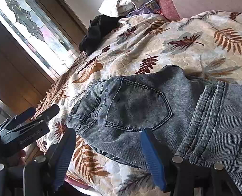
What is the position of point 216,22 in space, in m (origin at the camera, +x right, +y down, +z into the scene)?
(0.361, -0.269, 0.400)

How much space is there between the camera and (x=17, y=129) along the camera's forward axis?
18.1cm

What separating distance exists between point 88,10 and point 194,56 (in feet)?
3.936

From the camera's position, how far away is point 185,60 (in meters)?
0.373

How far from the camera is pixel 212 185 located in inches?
2.22

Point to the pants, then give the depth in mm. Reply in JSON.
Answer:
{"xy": [188, 119], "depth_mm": 240}

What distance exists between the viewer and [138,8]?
2.277 ft

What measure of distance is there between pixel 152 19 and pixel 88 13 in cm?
83.9

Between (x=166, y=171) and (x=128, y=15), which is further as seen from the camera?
(x=128, y=15)

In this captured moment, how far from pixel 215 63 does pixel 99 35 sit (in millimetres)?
695

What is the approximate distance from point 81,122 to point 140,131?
15.9cm

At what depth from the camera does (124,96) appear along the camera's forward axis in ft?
1.049

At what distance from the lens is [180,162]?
0.077 metres

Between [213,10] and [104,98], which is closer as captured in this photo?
[104,98]

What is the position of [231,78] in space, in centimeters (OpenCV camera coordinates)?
(24.4, -3.8, 25.4)

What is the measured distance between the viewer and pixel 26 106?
985 mm

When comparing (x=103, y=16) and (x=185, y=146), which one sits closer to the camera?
(x=185, y=146)

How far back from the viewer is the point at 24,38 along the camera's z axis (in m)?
0.917
